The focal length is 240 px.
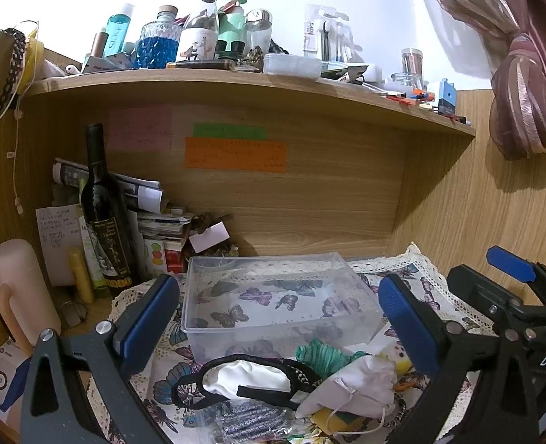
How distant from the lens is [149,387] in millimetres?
198

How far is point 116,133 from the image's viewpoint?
1.287 feet

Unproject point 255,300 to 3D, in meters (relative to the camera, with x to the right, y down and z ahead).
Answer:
(-0.030, 0.135, 0.397)

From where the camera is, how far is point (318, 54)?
38.0 cm

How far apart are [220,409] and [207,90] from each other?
373mm

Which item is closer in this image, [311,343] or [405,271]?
[311,343]

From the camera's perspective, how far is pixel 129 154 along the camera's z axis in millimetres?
415

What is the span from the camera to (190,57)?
229mm

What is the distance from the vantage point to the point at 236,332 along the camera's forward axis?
9.52 inches

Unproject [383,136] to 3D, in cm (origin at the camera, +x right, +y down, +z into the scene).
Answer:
(26.4, -20.3, 50.4)

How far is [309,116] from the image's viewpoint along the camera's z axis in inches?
18.16

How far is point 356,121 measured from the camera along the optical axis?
18.96 inches

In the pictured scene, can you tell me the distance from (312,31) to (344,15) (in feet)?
0.341

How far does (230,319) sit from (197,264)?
0.104 metres

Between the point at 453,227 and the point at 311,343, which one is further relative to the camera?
the point at 453,227

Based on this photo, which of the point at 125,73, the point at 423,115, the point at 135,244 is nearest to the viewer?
the point at 125,73

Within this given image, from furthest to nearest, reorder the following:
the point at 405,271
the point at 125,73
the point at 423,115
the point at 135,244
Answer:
the point at 405,271
the point at 135,244
the point at 423,115
the point at 125,73

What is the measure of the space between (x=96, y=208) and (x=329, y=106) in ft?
1.229

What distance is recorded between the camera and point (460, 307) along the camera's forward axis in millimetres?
345

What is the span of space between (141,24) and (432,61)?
2.310ft

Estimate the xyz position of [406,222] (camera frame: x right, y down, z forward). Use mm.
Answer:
(336, 6, 539)

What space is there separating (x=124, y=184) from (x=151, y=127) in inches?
6.22

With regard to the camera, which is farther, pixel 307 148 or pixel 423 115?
pixel 307 148
